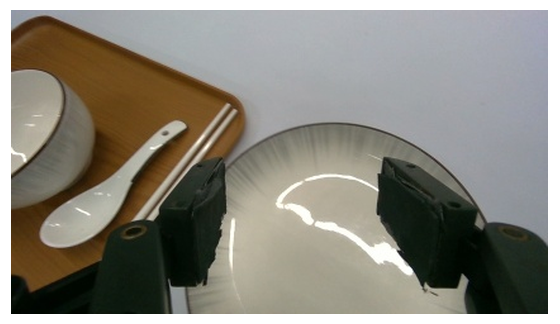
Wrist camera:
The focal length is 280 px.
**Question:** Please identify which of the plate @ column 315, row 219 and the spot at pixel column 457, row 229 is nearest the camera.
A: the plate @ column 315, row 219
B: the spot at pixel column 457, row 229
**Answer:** B: the spot at pixel column 457, row 229

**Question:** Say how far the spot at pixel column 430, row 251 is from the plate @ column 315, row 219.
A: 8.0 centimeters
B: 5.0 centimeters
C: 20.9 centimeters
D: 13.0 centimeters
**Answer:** D: 13.0 centimeters

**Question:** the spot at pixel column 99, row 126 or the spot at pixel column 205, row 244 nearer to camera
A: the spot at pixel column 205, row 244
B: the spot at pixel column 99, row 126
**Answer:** A: the spot at pixel column 205, row 244

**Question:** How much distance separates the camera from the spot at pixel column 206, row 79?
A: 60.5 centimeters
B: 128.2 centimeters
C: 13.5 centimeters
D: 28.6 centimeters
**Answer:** D: 28.6 centimeters

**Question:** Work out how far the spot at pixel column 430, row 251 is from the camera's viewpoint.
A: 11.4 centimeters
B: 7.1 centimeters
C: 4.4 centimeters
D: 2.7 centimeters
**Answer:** B: 7.1 centimeters

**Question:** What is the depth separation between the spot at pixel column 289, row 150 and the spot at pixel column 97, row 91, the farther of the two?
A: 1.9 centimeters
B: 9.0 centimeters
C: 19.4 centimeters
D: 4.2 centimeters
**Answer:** B: 9.0 centimeters

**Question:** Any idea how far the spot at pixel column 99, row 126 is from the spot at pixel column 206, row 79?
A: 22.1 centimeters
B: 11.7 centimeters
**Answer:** B: 11.7 centimeters

